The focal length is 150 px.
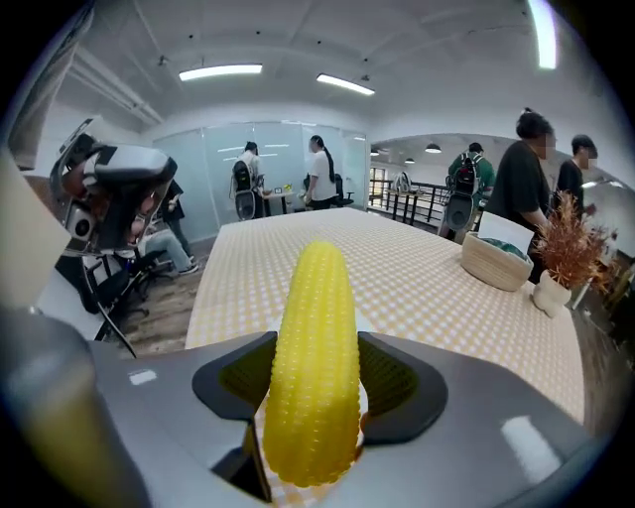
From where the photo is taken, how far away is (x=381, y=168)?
18.944 feet

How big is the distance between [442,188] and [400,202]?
134.7 cm

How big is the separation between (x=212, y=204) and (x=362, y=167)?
4.043 metres

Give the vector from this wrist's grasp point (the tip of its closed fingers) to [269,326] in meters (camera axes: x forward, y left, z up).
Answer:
(0.101, 0.066, -0.053)

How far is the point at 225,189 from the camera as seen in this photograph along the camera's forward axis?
8.643 ft

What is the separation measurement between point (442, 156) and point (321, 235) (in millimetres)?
7010

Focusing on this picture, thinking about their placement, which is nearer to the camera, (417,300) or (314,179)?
(417,300)

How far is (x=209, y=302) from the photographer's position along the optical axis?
0.247 m

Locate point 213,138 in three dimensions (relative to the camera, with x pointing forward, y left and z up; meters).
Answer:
(2.115, 2.030, 2.305)

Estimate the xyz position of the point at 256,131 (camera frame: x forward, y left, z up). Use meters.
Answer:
(2.426, 1.263, 2.572)

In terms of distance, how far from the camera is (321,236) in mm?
530

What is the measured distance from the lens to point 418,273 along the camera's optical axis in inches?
12.12

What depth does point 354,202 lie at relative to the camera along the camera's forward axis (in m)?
4.385

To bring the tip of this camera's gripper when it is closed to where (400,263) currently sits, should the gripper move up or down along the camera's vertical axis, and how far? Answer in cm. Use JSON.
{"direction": "up", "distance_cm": 3.5}

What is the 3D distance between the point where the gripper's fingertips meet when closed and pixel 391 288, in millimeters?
226

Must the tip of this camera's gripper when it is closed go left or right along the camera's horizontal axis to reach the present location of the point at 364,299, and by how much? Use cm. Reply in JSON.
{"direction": "right", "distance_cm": 9.0}

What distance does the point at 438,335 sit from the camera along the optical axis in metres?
0.168

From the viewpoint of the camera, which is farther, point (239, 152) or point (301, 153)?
point (301, 153)

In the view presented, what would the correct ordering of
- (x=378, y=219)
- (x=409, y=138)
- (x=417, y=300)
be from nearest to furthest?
1. (x=417, y=300)
2. (x=378, y=219)
3. (x=409, y=138)

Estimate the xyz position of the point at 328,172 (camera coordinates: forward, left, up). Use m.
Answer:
(2.104, -0.168, 1.285)

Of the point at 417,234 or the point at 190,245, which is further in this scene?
the point at 190,245

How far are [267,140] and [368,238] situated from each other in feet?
11.232

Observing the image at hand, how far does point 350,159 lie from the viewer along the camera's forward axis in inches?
144.80

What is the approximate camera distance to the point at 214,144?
217.8cm

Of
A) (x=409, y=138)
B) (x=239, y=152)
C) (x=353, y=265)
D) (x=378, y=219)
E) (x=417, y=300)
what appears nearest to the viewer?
(x=417, y=300)

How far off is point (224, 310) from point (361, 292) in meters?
0.251

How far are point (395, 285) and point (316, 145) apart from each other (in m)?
2.530
